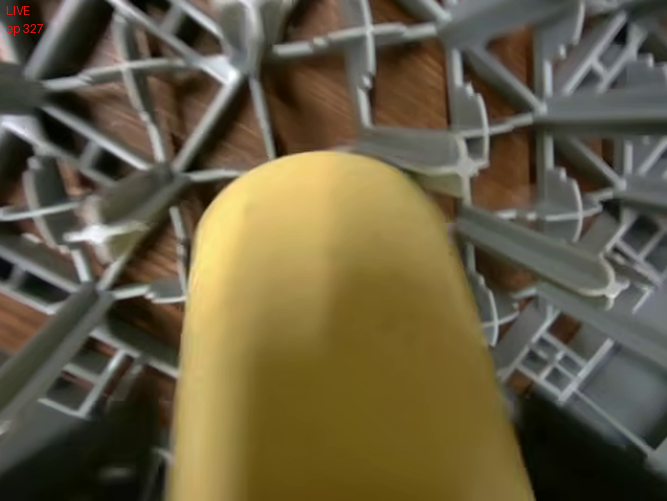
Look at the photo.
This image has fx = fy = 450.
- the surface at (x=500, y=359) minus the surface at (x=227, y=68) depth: 6.1 cm
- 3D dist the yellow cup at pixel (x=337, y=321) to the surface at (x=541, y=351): 16.9 cm
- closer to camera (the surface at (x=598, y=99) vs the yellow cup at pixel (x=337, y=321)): The yellow cup at pixel (x=337, y=321)
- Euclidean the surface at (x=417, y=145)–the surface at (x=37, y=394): 11.0 cm
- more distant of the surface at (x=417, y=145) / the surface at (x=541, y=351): The surface at (x=541, y=351)
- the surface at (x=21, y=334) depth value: 17.7 cm
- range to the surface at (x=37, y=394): 10.9 cm
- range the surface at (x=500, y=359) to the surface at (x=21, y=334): 20.6 cm
